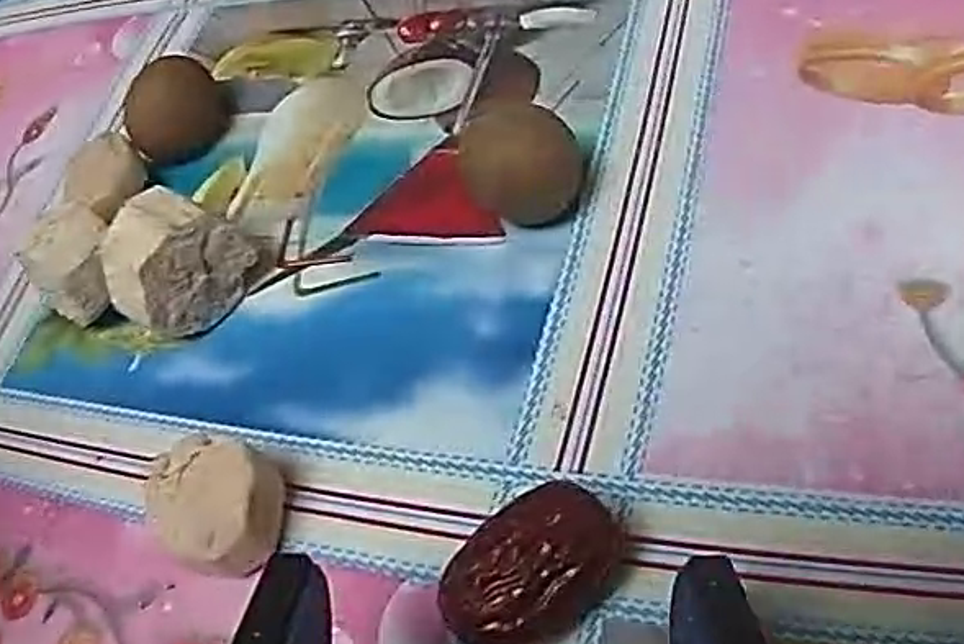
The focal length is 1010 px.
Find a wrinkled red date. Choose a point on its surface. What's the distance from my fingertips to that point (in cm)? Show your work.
Where the fingertips would meet: pixel (508, 596), depth ~ 12.9 cm
Wrinkled red date: pixel (542, 559), depth ~ 13.5 cm
Forward = object depth - fingertip depth = 13.5 - 12.9 = 0.6 cm
Right of the fingertips ~ 0.5 cm
Down from the fingertips ~ -0.3 cm
Straight-line distance = sqrt(forward**2 + right**2 + down**2) = sqrt(0.6**2 + 0.5**2 + (-0.3)**2) = 0.8 cm
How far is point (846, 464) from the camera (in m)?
0.148
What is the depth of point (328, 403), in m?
0.181
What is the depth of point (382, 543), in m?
0.161
